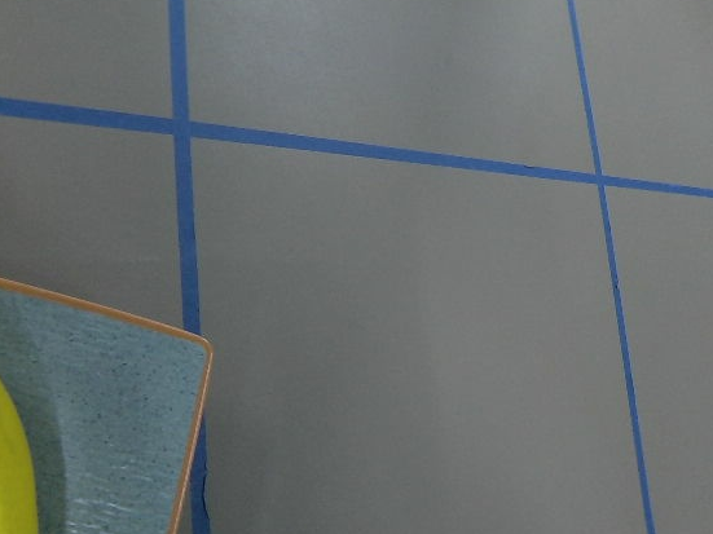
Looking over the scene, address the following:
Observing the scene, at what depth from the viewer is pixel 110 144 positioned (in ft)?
1.119

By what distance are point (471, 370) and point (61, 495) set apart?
0.955 feet

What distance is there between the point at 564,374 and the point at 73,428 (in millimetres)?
387

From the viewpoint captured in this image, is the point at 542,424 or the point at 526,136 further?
the point at 526,136

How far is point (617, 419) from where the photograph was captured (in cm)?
53.5

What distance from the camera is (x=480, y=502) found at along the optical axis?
43.9cm

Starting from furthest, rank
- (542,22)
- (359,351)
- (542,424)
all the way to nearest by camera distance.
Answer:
(542,22) → (542,424) → (359,351)

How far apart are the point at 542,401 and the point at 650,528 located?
171 millimetres

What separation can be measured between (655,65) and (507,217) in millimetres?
318

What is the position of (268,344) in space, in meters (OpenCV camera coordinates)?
(-0.055, 0.048, 0.372)

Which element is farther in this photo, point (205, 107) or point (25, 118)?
point (205, 107)

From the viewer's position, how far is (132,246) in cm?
33.8

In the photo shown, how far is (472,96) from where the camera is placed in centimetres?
50.6

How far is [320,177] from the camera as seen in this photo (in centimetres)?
41.3

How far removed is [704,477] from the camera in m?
0.589

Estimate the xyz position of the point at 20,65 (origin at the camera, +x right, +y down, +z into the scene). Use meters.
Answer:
(-0.182, -0.109, 0.323)

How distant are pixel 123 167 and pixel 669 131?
578mm

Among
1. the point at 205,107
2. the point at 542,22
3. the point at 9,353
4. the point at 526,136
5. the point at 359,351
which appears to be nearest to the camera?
the point at 9,353

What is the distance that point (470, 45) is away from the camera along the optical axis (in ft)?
1.688

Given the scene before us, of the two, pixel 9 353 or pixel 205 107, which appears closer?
pixel 9 353

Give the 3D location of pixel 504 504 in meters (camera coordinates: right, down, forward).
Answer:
(0.111, 0.179, 0.450)

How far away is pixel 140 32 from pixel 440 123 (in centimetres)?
23.2

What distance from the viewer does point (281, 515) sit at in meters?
0.358
